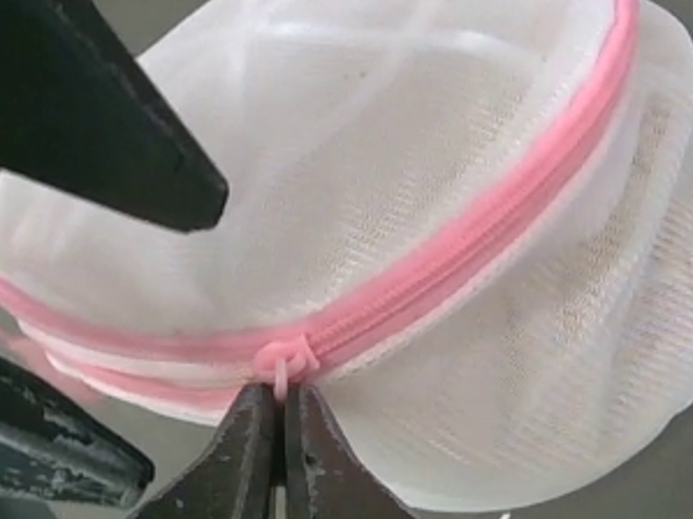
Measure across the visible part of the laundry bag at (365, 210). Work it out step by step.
Real size ≈ 13.9 cm
Opposite edges: (207, 5), (579, 488)
Apparent size = √((579 - 207)² + (488 - 5)²) = 610 px
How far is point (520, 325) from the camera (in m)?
0.174
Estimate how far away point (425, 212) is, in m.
0.151
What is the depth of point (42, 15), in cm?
12.3
